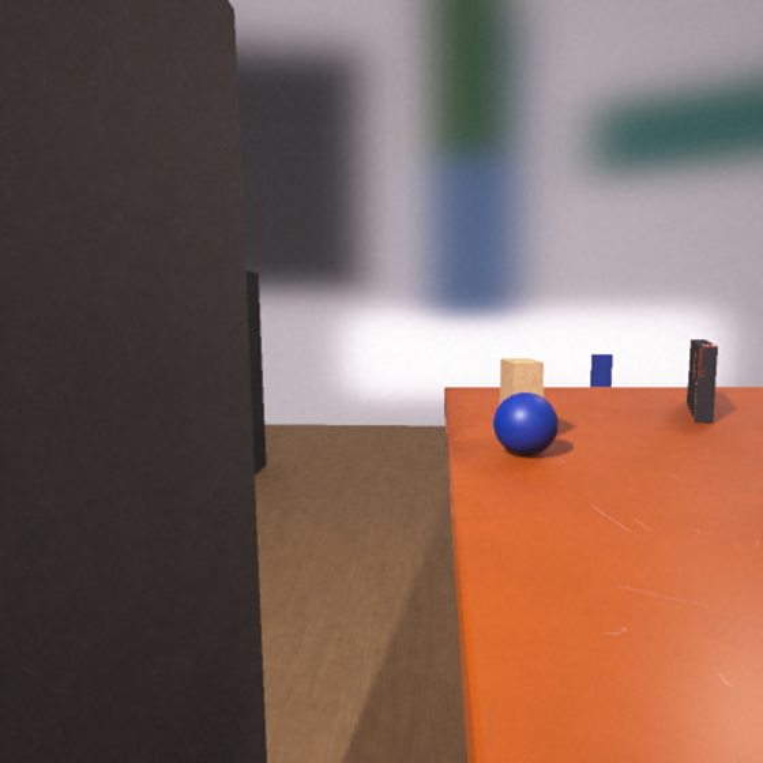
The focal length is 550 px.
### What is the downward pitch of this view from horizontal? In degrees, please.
7°

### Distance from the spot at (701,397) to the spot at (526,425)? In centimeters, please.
21.3 cm

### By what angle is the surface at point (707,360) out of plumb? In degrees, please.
0°

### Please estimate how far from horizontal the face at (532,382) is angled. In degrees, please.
90°

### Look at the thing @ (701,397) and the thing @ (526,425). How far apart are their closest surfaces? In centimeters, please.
17.5 cm

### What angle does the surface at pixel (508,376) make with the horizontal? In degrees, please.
90°

